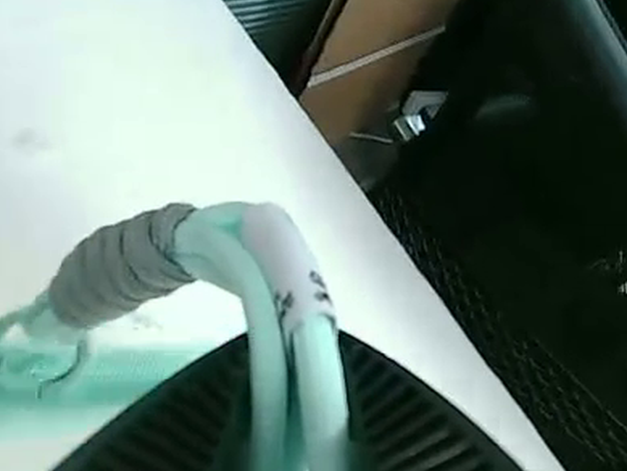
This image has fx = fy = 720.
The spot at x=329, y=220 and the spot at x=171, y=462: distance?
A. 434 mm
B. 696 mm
A
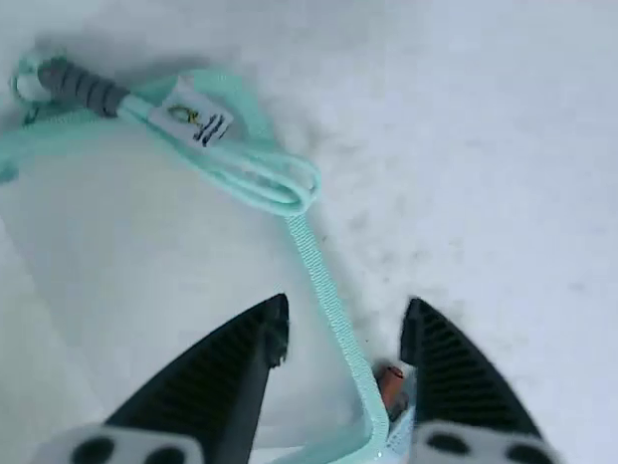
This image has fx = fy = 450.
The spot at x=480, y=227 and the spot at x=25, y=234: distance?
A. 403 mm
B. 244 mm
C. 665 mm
B
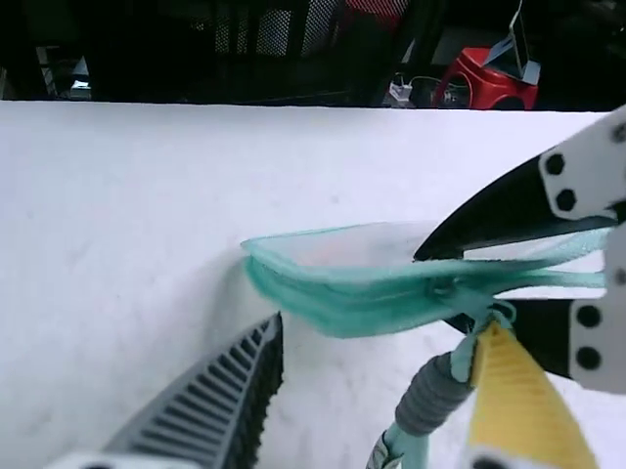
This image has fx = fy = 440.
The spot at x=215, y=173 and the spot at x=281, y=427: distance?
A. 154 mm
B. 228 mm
B
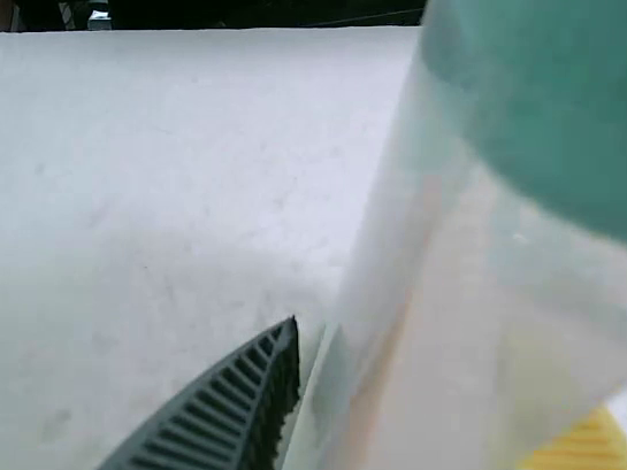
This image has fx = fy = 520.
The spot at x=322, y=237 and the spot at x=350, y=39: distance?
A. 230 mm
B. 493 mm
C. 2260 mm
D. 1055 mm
A
